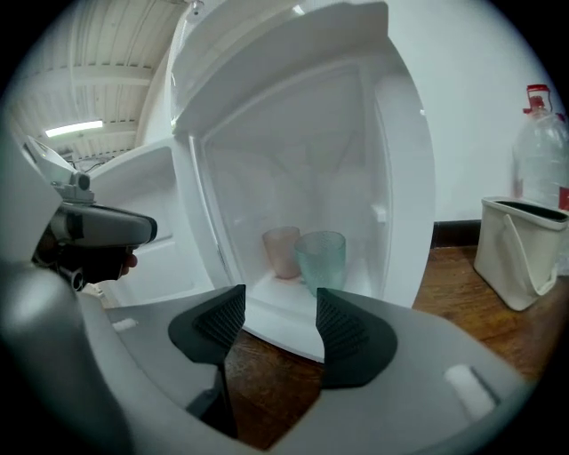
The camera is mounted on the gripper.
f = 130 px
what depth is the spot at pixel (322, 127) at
Around 22.7cm
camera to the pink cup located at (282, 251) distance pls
Around 25.6cm
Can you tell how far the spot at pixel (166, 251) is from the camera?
Around 21.8cm
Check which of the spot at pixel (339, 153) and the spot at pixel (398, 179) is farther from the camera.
The spot at pixel (339, 153)
